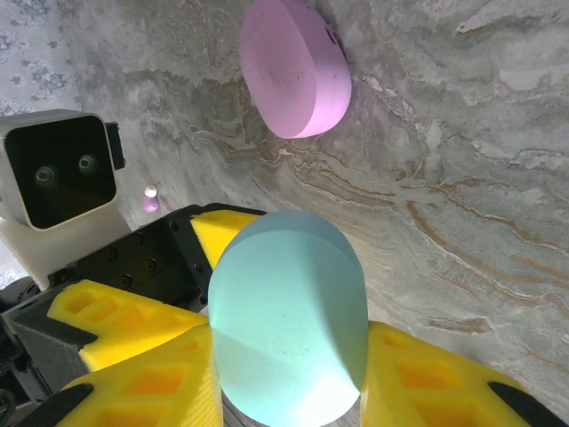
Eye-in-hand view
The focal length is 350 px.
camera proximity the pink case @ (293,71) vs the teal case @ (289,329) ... The teal case
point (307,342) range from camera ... 8 cm
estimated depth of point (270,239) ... 8 cm
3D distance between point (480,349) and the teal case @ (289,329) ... 9 cm
